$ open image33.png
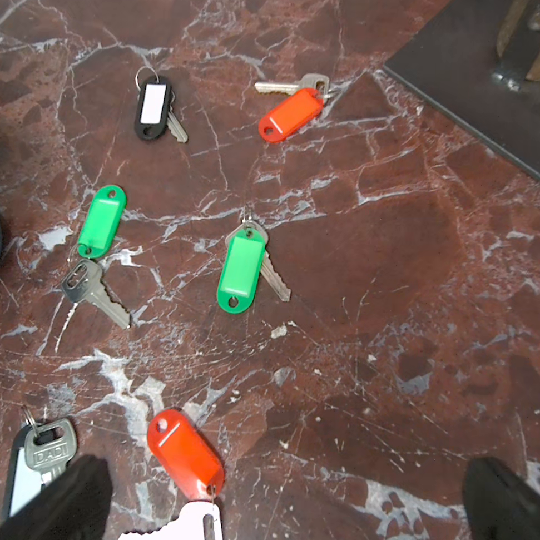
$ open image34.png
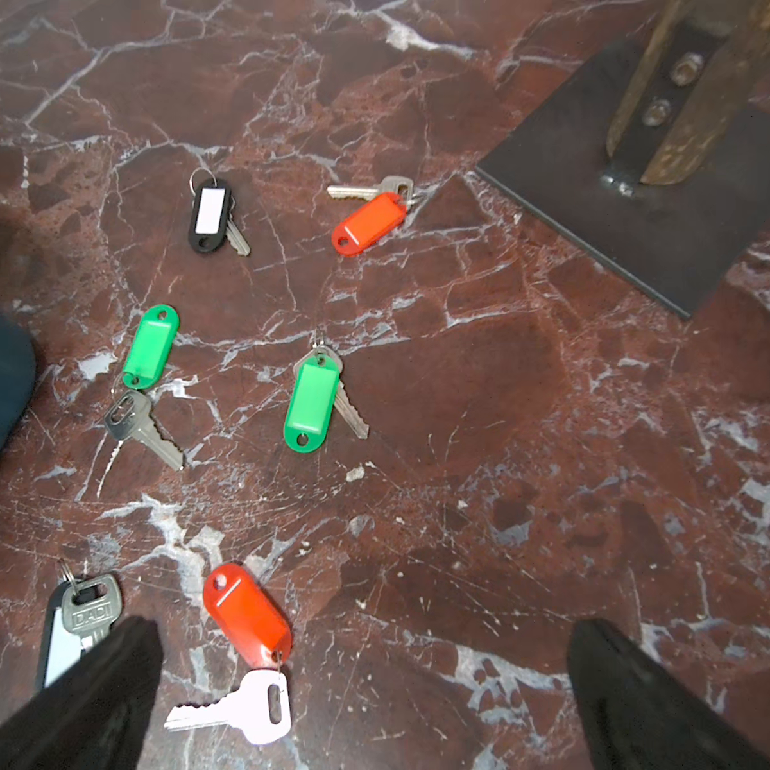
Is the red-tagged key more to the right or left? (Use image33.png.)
Left.
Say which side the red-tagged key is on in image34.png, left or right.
Left.
